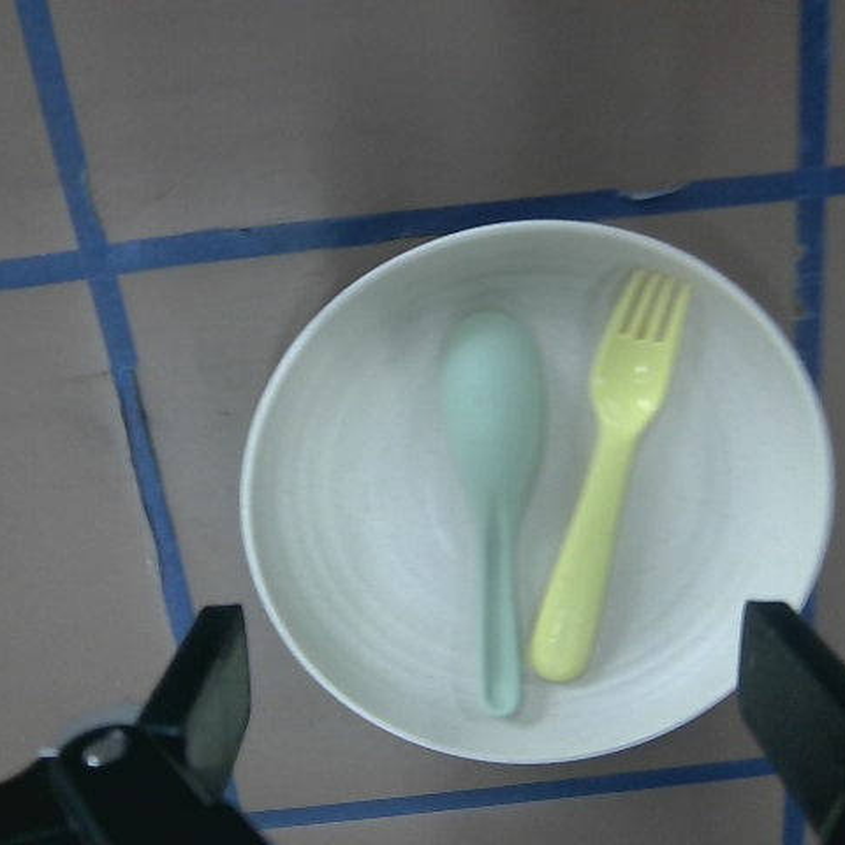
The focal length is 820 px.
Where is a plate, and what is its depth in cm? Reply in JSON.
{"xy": [358, 527], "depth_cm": 30.7}
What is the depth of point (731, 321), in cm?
27.8
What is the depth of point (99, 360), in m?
0.28
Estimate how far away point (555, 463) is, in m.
0.31
